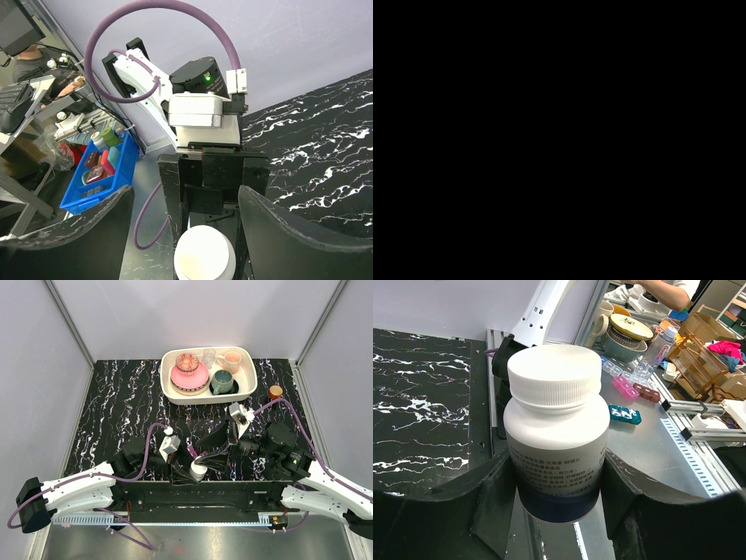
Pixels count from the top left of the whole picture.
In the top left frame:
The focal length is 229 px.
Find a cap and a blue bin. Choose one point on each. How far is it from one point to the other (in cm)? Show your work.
Cap: pixel (205, 254), depth ~ 16.2 cm
Blue bin: pixel (105, 169), depth ~ 69.5 cm
Difference across the image ~ 26.7 cm
Depth difference = 69.5 - 16.2 = 53.3 cm
Total distance = sqrt(difference across the image**2 + depth difference**2) = sqrt(26.7**2 + 53.3**2) = 59.6 cm
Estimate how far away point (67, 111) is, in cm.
126.1
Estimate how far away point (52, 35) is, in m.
0.59
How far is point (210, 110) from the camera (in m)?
0.17
